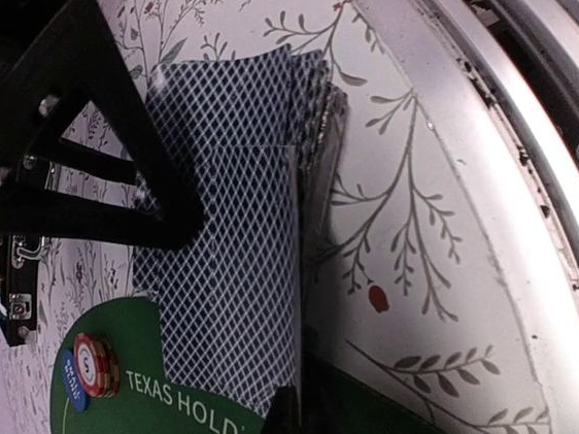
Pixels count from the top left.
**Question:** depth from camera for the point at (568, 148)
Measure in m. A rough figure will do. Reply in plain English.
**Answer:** The distance between the lens and the point at (568, 148) is 0.08 m.

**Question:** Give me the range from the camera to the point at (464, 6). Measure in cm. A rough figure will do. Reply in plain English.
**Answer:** From the lens, the point at (464, 6) is about 10 cm away.

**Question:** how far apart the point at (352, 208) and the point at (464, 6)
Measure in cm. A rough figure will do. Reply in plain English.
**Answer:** The actual distance between the point at (352, 208) and the point at (464, 6) is close to 9 cm.

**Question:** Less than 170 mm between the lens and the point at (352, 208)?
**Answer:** Yep

